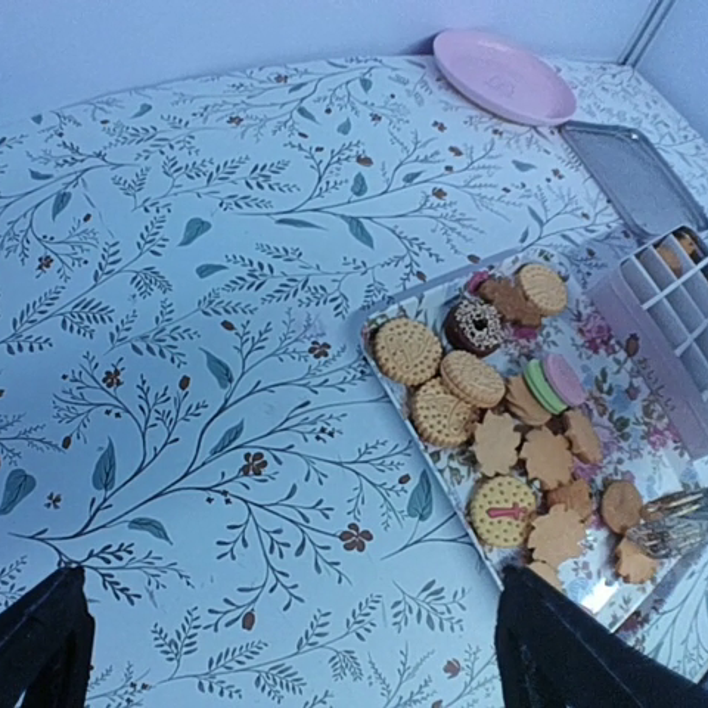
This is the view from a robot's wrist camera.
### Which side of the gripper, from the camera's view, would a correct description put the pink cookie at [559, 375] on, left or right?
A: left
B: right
B

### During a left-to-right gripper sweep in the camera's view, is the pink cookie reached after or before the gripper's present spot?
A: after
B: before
A

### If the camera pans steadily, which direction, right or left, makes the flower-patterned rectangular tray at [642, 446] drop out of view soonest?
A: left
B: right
A

